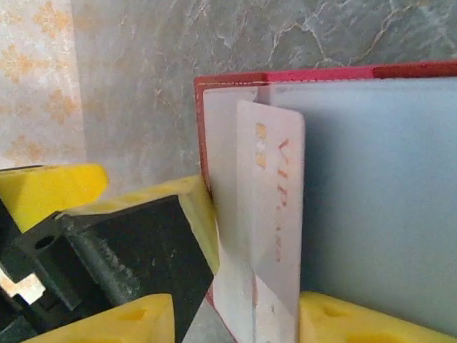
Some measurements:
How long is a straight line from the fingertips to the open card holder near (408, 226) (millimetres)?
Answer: 45
